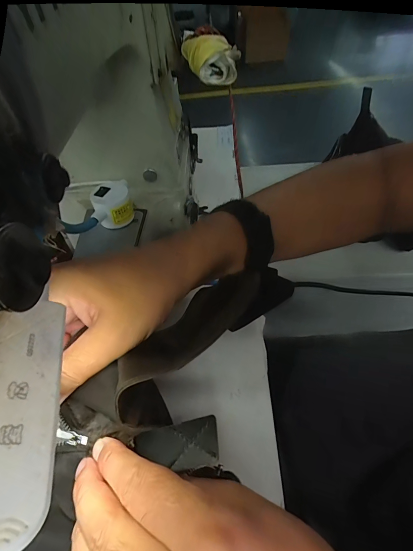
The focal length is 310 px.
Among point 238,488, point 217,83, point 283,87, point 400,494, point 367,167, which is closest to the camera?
point 238,488

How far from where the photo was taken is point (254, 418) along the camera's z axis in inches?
12.96

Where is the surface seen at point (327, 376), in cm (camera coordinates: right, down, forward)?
(19.2, 16.0, 49.5)

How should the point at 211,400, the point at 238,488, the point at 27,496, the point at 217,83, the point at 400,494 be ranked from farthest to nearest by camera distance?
the point at 400,494 → the point at 211,400 → the point at 217,83 → the point at 238,488 → the point at 27,496

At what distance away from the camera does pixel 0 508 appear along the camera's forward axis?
83 millimetres

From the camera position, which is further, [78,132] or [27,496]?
[78,132]

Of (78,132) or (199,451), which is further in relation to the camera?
(78,132)

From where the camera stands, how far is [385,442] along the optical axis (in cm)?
42.9

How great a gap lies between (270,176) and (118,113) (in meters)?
0.711

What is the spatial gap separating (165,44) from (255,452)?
386 mm

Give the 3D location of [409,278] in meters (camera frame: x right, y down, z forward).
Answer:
(0.459, 0.007, 0.710)

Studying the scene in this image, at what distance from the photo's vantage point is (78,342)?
0.187m

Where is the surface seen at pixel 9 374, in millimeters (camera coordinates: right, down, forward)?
(-64, 32, 101)

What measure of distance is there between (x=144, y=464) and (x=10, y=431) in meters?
0.080

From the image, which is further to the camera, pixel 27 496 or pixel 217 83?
pixel 217 83

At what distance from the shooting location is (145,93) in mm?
266

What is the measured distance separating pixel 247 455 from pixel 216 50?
1.178 ft

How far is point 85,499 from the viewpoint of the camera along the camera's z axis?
0.155 m

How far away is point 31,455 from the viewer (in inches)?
3.66

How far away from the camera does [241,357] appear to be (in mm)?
360

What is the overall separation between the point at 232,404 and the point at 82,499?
0.668 ft

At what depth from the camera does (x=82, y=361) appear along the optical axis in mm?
186

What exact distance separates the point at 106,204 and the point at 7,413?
0.744 ft
